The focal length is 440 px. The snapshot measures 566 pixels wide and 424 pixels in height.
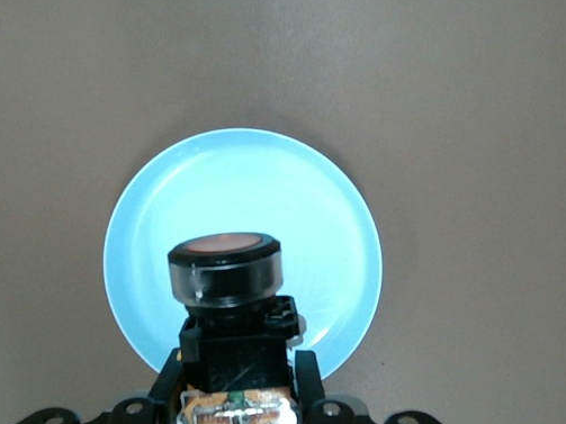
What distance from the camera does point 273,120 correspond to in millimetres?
296

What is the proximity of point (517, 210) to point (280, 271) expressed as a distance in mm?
225

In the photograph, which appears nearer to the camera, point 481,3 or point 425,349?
point 481,3

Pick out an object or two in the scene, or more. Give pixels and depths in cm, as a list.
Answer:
- blue plate (346, 242): 29.8 cm
- orange switch (231, 321): 13.1 cm

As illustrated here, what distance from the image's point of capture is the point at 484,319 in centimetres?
30.7

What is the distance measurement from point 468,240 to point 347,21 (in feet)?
0.549

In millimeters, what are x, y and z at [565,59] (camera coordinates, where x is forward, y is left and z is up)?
(287, -182, 98)

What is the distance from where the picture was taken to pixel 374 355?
0.312 meters

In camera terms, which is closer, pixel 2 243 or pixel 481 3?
pixel 481 3

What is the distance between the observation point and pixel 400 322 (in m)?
0.309

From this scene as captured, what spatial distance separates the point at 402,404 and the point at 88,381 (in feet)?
0.767

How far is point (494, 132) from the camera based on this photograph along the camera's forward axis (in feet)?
0.961

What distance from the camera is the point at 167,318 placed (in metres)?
0.307

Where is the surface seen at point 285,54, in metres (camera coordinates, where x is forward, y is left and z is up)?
(0.291, -0.001, 0.104)

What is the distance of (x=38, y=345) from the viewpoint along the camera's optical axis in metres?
0.317

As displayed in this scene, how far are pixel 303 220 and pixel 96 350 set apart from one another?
18.1 centimetres

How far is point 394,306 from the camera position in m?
0.307
